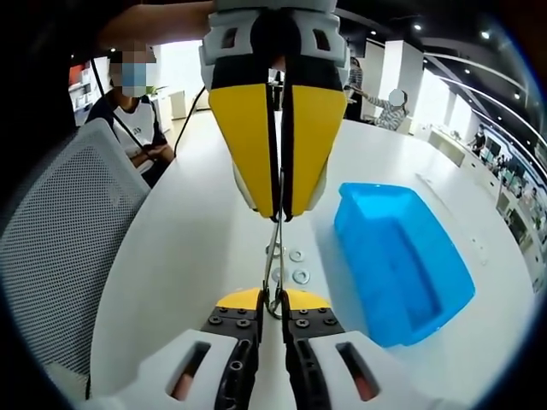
Q: How far from the camera would you say the surface at x=188, y=291 is? Reply in plain English.
A: About 13.6 centimeters.
Q: Find the depth of the surface at x=155, y=246. Reply in plain English.
A: It's about 16.7 centimeters away.
Q: Report the depth value at the surface at x=180, y=319. Reply in plain English.
A: Roughly 11.5 centimeters.
Q: is the surface at x=176, y=223 further away than 49 centimeters from cam
(Y/N)
A: N
